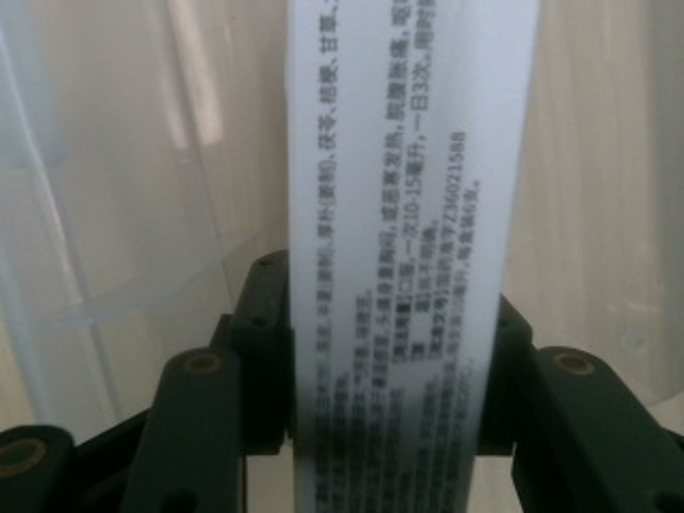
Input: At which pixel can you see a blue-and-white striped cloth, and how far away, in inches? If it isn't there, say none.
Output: none
